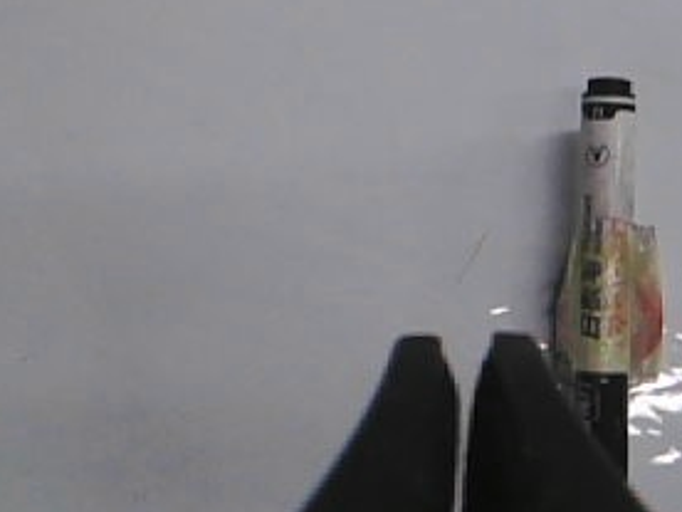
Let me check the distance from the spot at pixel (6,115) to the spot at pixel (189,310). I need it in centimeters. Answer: 7.8
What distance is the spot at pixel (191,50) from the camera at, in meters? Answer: 0.360
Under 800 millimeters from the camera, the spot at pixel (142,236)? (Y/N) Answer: Y
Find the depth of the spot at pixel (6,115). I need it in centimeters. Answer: 36.3
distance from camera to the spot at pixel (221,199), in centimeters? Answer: 35.8
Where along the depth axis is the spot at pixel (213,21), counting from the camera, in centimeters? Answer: 36.0
